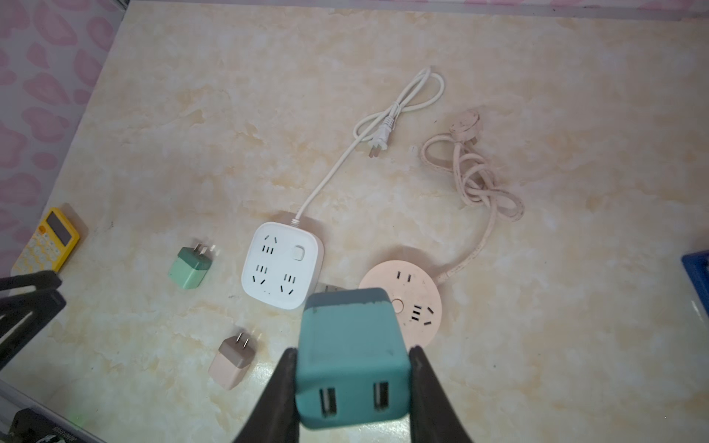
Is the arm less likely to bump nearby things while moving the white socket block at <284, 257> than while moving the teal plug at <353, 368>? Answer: no
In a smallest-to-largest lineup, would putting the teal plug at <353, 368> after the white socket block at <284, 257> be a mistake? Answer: yes
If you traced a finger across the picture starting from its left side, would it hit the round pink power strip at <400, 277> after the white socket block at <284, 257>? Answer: yes
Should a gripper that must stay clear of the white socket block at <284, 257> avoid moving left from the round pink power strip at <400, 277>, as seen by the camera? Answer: yes
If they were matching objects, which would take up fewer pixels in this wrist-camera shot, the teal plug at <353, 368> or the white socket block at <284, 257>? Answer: the white socket block
